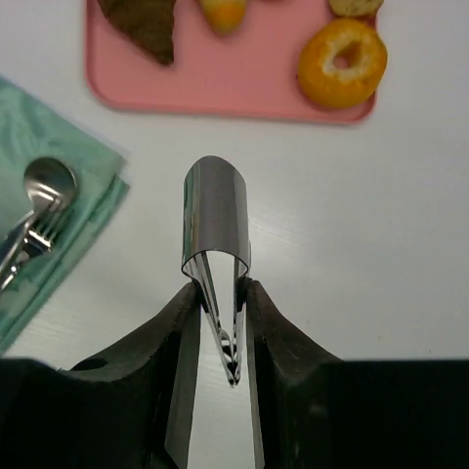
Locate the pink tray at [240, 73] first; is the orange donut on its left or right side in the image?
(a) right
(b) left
(a)
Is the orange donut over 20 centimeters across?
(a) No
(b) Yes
(a)
